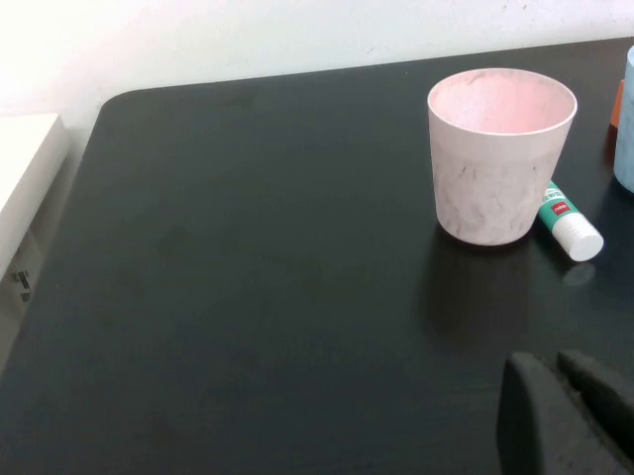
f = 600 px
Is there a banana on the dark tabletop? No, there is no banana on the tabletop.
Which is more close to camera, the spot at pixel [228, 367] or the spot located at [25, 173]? spot at pixel [228, 367]
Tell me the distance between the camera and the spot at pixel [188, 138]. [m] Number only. 0.534
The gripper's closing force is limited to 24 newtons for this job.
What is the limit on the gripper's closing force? 24 newtons
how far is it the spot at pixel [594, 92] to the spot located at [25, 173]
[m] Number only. 0.503
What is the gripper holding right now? The gripper isn't holding anything.
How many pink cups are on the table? One
